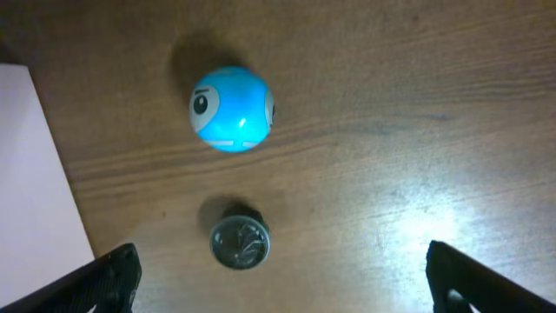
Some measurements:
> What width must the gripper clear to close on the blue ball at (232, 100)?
5.7 centimetres.
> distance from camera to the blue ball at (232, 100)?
17.8 centimetres.
